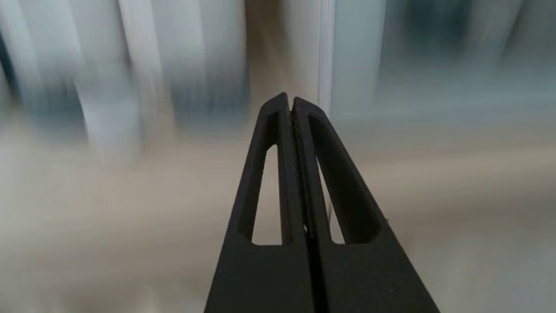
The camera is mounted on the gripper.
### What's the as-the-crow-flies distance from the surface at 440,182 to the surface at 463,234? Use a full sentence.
The direct distance between the surface at 440,182 and the surface at 463,234 works out to 0.103 m.

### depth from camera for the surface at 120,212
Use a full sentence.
The depth at the surface at 120,212 is 0.479 m.

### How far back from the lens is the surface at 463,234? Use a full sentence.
The depth at the surface at 463,234 is 0.582 m.

